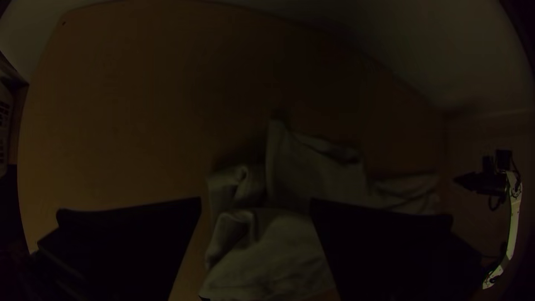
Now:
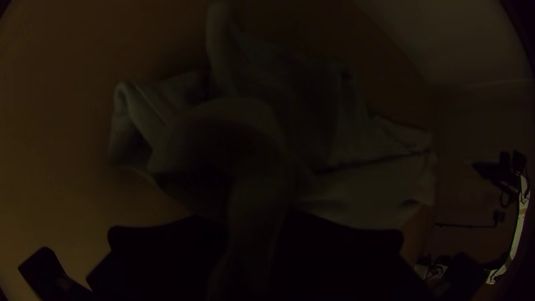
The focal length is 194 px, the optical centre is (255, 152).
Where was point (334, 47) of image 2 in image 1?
[326, 120]
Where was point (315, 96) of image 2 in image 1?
[293, 180]
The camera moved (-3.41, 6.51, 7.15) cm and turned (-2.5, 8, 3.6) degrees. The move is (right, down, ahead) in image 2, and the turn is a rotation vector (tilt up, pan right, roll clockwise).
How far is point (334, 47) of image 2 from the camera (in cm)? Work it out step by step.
In image 1: (326, 120)
Lens distortion: too large to triangulate
Depth by eye ≈ 19.2 cm
